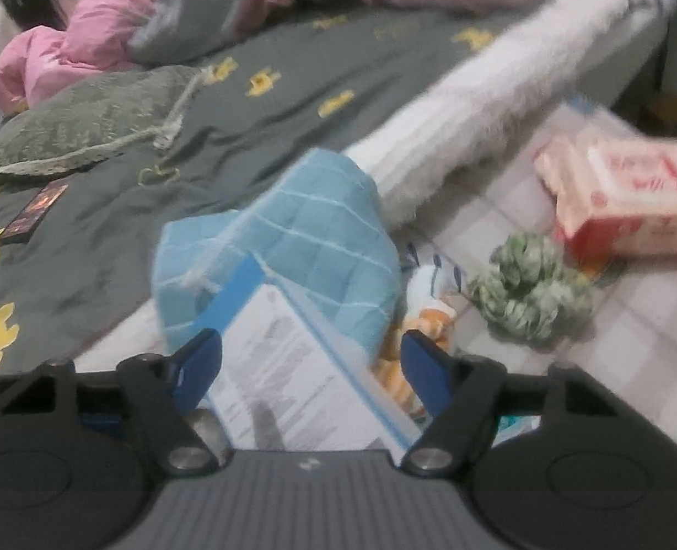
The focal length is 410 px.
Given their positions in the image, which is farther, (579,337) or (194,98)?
(194,98)

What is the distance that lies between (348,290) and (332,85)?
367 millimetres

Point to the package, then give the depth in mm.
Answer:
(288, 368), 175 mm

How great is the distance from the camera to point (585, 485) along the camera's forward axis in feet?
0.160

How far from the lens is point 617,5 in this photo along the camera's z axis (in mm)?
556

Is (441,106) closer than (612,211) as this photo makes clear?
No

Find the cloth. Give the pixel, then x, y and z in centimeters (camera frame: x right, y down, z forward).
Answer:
(304, 230), at (-2.1, -2.8, 25.6)

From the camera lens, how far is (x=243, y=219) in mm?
263

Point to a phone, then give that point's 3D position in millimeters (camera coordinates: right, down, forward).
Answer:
(34, 213), at (-400, -74, 432)

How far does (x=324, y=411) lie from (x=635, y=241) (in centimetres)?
29.2

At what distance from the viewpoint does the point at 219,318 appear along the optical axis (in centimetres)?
20.9

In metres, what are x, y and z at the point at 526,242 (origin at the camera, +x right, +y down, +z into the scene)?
(0.143, -0.023, 0.291)

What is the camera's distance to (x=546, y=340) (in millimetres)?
281

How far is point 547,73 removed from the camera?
42.3 centimetres

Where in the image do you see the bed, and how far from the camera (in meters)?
[145, 170], 0.440 meters

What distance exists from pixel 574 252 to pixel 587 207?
4.1 cm

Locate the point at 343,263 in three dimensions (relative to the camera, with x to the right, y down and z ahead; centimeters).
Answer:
(0.3, -0.7, 24.1)

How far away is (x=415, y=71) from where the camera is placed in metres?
0.444

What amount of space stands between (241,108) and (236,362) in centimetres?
42.4

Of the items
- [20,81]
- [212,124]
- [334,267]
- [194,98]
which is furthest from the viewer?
[20,81]

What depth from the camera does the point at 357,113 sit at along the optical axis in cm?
40.5
